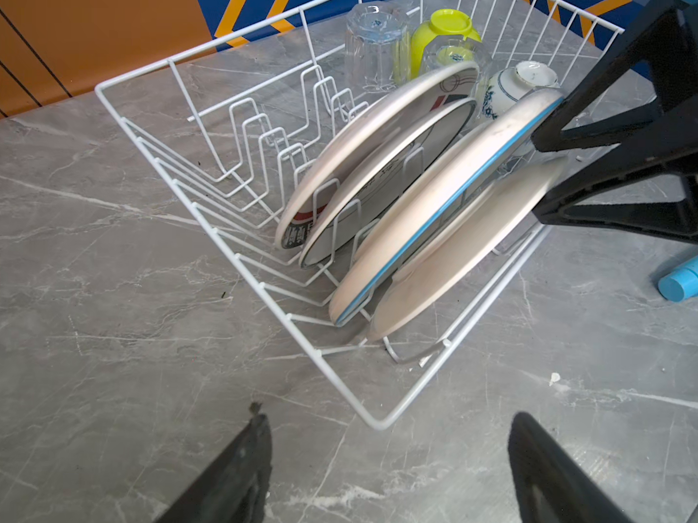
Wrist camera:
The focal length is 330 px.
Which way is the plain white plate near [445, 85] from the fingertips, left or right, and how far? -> The lateral move that lines the hand up with the plain white plate near [445, 85] is 37 mm to the right.
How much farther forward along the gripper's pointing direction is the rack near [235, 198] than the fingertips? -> The remaining forward travel before the fingers are even with the rack is 286 mm.
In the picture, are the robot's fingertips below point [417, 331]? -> Yes.
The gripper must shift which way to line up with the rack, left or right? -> Relative to the gripper, the rack is on the left.
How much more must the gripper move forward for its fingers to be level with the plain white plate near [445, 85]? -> The fingertips would draw level with the plain white plate near [445, 85] after a forward move of 170 mm.
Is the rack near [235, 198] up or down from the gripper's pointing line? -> In the tool frame, the vertical direction toward the rack near [235, 198] is down.
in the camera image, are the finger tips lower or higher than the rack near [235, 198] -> The finger tips are lower in the camera image.
